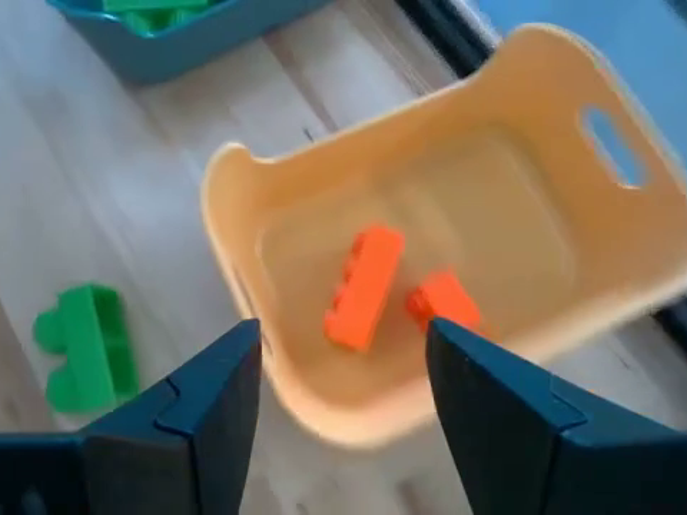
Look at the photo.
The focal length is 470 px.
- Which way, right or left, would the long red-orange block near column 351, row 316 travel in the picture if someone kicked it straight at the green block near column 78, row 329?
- Left
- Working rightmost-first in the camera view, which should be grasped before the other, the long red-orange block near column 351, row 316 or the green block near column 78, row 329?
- The long red-orange block
